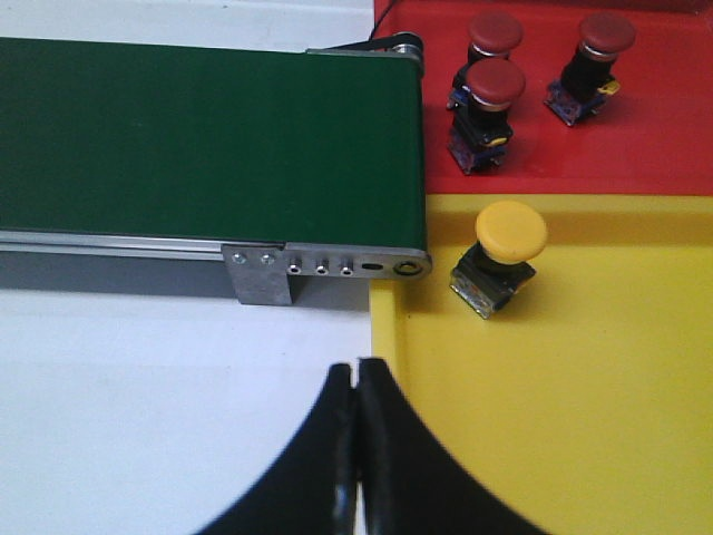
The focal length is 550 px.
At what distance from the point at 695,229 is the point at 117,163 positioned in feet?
1.203

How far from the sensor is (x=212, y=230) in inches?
11.56

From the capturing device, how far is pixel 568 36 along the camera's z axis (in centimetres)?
49.0

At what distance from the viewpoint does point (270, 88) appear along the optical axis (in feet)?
1.143

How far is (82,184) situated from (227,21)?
0.838ft

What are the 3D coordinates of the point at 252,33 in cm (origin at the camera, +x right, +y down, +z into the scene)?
(-8.8, -19.4, 48.6)

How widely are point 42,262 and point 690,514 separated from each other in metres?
0.407

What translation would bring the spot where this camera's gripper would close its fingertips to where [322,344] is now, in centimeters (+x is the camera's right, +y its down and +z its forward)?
(-2.2, 2.4, 22.2)

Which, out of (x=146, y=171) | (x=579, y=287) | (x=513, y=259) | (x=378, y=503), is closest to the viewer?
(x=378, y=503)

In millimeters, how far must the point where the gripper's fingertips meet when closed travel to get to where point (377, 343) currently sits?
188

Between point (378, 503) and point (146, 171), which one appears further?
point (146, 171)

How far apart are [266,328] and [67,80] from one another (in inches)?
7.79

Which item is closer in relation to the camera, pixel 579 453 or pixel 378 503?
pixel 378 503

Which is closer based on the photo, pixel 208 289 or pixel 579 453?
pixel 579 453

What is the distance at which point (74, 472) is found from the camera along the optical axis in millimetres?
297

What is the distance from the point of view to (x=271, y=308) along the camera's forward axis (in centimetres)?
35.0

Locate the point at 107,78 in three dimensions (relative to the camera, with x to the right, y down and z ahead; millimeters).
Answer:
(-154, -110, 347)

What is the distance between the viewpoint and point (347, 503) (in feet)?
0.221

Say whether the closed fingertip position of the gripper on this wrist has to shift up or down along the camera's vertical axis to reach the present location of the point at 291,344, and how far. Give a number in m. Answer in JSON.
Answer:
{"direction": "down", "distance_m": 0.024}

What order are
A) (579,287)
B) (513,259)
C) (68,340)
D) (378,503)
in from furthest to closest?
(579,287)
(68,340)
(513,259)
(378,503)

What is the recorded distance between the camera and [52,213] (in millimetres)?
295

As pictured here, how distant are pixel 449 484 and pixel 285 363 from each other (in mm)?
269

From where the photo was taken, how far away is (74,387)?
320mm

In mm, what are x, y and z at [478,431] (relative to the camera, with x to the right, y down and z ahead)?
(71, 99, 310)

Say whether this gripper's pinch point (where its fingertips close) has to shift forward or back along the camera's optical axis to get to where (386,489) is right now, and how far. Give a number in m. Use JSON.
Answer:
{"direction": "back", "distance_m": 0.046}

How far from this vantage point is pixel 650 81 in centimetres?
46.2

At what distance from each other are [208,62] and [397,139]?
0.440ft
